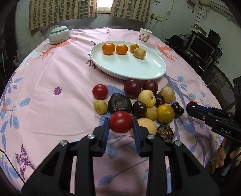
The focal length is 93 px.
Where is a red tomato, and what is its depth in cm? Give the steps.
Pixel: (120, 121)
Edge pixels: (120, 110), (121, 133)
Apparent size = sqrt((121 - 120)^2 + (133 - 110)^2) = 23 px
Physical size ≈ 2.9 cm
Distance from the camera = focal length * physical size / apparent size = 93 * 2.9 / 23 = 11.7 cm
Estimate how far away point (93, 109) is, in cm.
17.6
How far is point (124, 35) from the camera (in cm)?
52.4
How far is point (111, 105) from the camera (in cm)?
17.0
